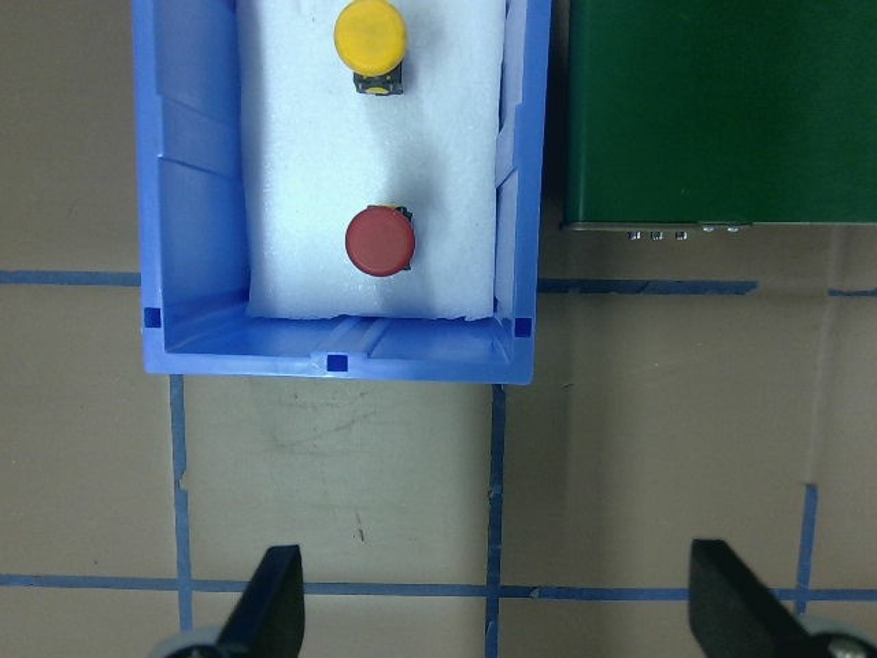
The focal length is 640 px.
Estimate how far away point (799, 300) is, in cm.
45.9
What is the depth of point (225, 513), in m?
0.48
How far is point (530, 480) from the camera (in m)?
0.48
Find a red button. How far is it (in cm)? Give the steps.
Pixel: (380, 240)
Edges: (380, 206), (380, 277)
Apparent size = 277 - 206 = 71 px
True size: about 3.8 cm
Depth = focal length * true size / apparent size = 640 * 3.8 / 71 = 34.3 cm
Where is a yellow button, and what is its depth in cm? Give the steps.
Pixel: (369, 36)
Edges: (335, 39), (406, 39)
Apparent size = 406 - 335 = 71 px
True size: about 3.7 cm
Depth = focal length * true size / apparent size = 640 * 3.7 / 71 = 33.4 cm
